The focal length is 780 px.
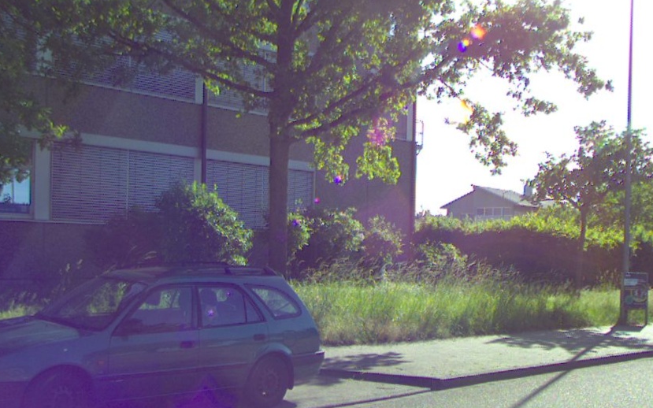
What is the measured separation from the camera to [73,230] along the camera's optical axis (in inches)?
827

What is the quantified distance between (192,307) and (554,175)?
17.1 meters

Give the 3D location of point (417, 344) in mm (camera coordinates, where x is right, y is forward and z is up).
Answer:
(1540, 13474, -2316)

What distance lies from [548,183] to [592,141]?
2195mm

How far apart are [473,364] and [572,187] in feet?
44.6

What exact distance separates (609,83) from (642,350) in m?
5.40

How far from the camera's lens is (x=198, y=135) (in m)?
24.2

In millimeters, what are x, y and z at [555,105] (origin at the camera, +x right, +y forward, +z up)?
(4359, 15797, 1803)

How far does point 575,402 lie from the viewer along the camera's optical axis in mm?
9030

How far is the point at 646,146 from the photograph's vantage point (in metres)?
23.8

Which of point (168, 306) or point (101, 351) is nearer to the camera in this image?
point (101, 351)

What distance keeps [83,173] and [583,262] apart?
591 inches

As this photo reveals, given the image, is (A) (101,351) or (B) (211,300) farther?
(B) (211,300)

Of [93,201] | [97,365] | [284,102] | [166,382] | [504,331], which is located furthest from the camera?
[93,201]

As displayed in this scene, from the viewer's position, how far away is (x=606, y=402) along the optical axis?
354 inches

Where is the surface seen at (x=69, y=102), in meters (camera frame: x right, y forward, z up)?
(-7.05, 21.07, 2.70)

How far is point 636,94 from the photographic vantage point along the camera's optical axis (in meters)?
21.1

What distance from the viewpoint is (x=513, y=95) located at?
19.1 meters

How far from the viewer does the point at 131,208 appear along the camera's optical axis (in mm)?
19386

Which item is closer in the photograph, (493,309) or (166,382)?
(166,382)

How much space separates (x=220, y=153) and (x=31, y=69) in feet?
59.7

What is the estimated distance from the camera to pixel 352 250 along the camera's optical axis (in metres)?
29.3

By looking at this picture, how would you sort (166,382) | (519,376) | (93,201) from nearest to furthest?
(166,382) → (519,376) → (93,201)
